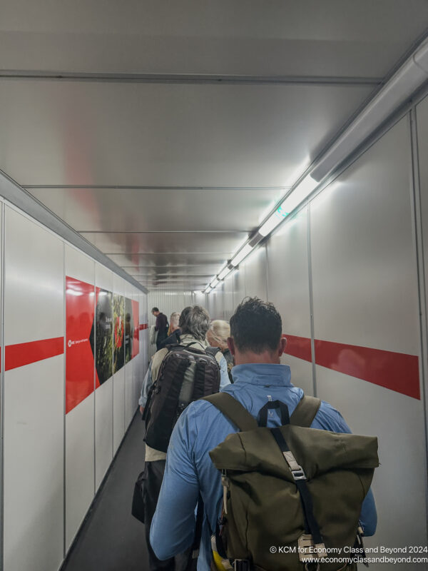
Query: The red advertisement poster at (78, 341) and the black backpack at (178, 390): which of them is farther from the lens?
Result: the red advertisement poster
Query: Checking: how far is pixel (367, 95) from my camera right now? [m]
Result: 1.28 m
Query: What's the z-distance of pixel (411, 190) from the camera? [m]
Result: 1.28 m
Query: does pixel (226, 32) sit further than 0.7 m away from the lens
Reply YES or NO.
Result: YES
